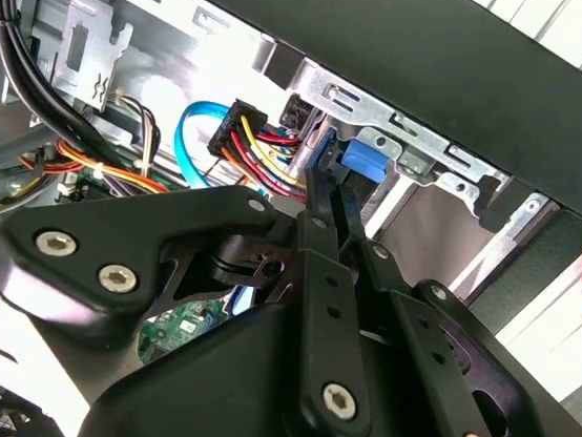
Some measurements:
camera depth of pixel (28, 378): 7.4 centimeters
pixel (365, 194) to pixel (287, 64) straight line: 6.1 centimeters
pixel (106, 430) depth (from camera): 5.3 centimeters
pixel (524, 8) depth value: 26.9 centimeters
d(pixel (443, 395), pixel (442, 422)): 0.7 centimeters
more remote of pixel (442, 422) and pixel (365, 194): pixel (365, 194)
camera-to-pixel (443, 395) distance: 7.4 centimeters
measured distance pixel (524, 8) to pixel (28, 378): 32.4 centimeters
